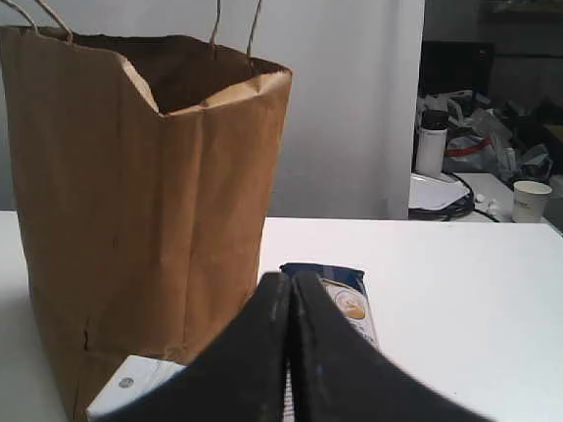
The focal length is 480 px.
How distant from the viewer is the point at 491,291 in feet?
1.774

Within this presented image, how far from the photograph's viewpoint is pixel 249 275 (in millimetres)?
393

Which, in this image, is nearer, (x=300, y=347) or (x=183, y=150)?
(x=300, y=347)

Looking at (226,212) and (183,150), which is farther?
(226,212)

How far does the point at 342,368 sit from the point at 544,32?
10.191 ft

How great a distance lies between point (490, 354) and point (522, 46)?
2.720 m

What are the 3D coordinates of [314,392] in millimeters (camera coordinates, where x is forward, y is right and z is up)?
(67, 5, -25)

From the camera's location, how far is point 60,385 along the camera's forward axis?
381mm

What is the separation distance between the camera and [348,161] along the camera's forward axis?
904 millimetres

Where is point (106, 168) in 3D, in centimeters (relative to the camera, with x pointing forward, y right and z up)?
(31.7, -11.5, 2.8)

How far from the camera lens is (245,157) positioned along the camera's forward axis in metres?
0.328

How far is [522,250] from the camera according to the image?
0.632m

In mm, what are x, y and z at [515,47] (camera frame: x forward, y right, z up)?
(2683, 1304, 912)

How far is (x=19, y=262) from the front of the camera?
0.579m

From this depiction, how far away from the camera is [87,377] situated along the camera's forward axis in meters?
0.347

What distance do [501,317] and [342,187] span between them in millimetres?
465

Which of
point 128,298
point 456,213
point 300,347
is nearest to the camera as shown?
point 300,347

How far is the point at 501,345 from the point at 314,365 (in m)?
0.443

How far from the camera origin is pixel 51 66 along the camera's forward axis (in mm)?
342

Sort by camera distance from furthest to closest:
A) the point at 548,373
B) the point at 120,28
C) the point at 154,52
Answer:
the point at 120,28
the point at 154,52
the point at 548,373

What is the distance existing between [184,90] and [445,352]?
1.150 feet

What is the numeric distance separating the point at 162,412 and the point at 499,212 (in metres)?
1.192

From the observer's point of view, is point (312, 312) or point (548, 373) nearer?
point (312, 312)
